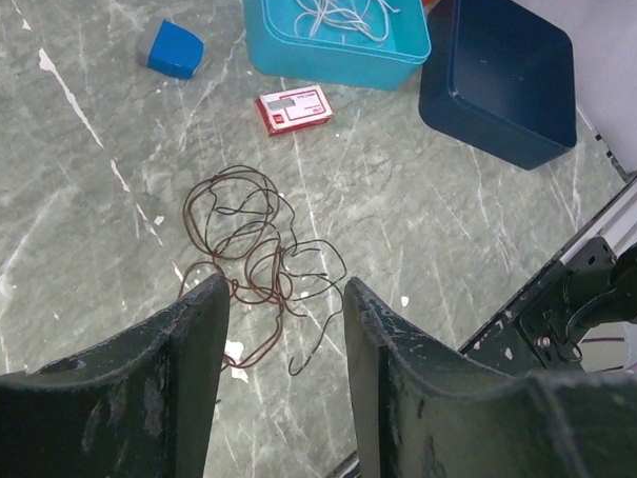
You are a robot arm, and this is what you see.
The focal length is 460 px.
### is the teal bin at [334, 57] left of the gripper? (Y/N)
N.

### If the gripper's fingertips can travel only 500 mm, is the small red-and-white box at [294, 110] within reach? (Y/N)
Y.

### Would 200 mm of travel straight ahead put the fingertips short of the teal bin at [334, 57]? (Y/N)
Y.

